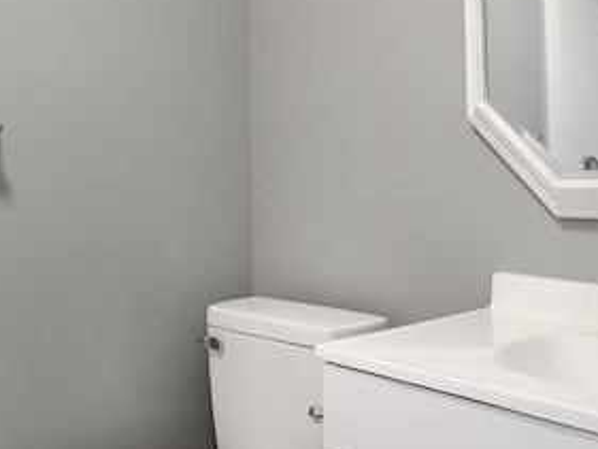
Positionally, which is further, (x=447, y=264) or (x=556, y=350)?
(x=447, y=264)

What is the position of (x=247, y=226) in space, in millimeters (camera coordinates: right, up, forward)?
(-142, -3, 1902)

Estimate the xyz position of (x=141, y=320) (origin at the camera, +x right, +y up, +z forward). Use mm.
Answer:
(-383, -230, 1672)

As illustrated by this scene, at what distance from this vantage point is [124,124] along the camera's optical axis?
1.63m

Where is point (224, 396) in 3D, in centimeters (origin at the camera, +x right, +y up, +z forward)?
(-17, -40, 162)

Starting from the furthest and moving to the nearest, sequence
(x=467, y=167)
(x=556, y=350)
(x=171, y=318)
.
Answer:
1. (x=171, y=318)
2. (x=467, y=167)
3. (x=556, y=350)

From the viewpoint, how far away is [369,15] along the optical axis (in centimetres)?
158

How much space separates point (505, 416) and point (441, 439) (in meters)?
0.12

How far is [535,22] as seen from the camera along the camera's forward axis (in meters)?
1.30

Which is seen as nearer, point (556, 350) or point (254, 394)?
point (556, 350)

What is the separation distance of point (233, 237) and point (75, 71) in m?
0.61

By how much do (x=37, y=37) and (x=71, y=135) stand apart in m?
0.23

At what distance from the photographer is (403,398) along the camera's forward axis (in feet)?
3.28

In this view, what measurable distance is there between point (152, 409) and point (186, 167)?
610 millimetres

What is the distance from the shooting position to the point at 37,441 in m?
1.51

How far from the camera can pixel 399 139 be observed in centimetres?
153

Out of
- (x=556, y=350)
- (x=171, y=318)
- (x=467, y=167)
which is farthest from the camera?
(x=171, y=318)

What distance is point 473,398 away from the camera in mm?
908

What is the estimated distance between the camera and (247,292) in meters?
1.91

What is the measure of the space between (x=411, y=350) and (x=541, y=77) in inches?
23.9

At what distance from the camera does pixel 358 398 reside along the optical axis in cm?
107

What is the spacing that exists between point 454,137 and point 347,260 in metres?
0.42

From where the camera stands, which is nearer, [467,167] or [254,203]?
[467,167]
